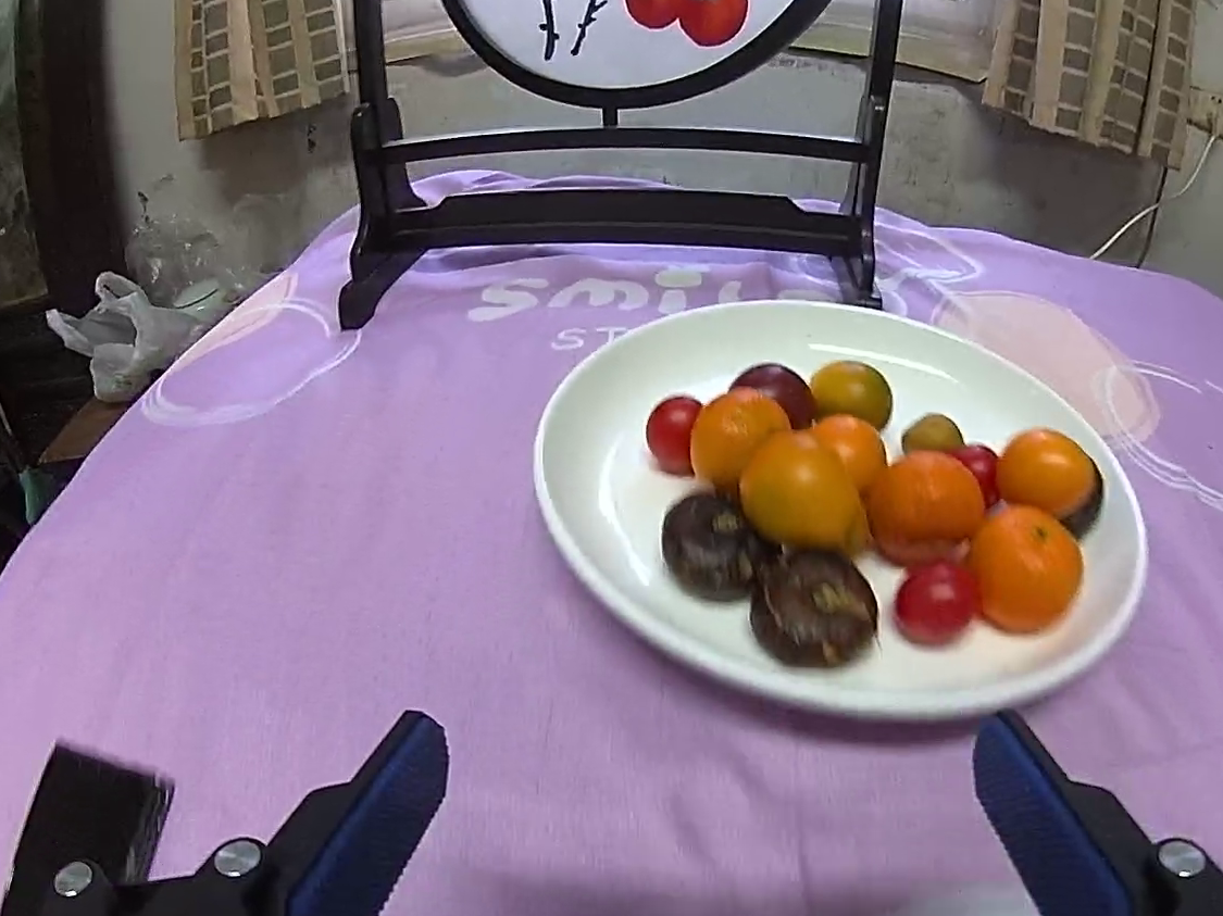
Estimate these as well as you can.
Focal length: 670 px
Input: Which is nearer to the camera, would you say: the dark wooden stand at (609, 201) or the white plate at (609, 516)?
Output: white plate
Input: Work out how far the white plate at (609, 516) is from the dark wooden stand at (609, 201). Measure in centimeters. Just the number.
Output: 27.1
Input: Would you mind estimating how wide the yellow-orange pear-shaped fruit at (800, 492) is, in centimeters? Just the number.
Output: 4.1
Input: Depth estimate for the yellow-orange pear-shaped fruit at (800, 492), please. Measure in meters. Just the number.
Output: 0.213
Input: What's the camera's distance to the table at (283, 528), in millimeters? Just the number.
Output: 252
